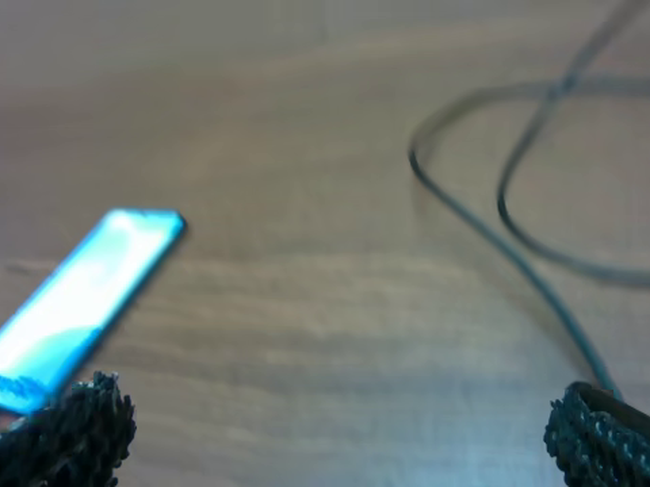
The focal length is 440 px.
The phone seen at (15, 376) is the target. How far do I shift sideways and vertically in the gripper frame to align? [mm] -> To line the gripper up with the phone seen at (15, 376) in its own frame, it should move 194 mm to the left and 104 mm down.
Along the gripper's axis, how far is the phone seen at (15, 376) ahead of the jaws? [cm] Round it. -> 12 cm forward.
